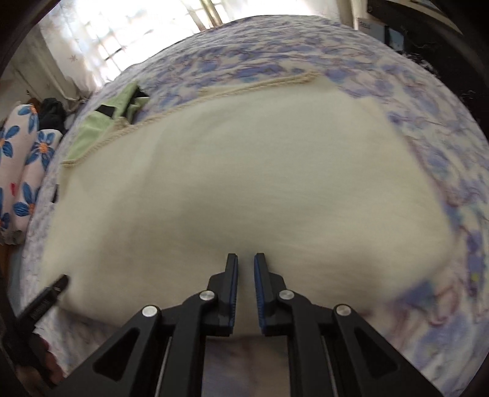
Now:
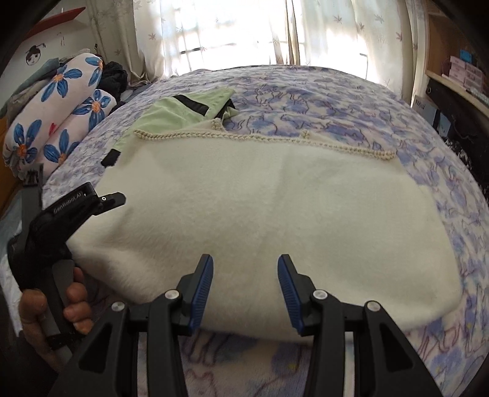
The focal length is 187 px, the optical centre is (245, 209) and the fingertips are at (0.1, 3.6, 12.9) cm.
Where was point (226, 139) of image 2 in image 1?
[123, 136]
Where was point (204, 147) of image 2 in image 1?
[109, 151]
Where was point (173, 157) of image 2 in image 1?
[89, 173]
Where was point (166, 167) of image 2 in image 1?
[89, 185]
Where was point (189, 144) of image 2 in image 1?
[99, 154]
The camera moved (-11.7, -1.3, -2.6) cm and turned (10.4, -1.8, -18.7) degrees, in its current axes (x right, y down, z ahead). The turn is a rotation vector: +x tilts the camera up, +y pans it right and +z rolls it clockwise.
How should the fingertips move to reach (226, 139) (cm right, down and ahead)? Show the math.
Same point in image 1: (123, 136)
Lens distortion: too large to triangulate
Depth ≈ 30.5 cm
Right of the camera ≈ -3.3 cm
Down from the camera ≈ -12.2 cm
From the fingertips = (right, down, depth) - fingertips = (-3.3, -12.2, 30.5) - (0.1, 3.6, 12.9) = (-3.4, -15.8, 17.6) cm
If I closed now, would that point be between the fingertips? no
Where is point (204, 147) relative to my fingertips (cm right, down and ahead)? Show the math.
Same point in image 1: (109, 151)
Lens distortion: too large to triangulate
Depth ≈ 29.6 cm
Right of the camera ≈ -6.8 cm
Down from the camera ≈ -10.5 cm
From the fingertips = (right, down, depth) - fingertips = (-6.8, -10.5, 29.6) - (0.1, 3.6, 12.9) = (-6.9, -14.1, 16.7) cm
If I closed now, would that point be between the fingertips? no
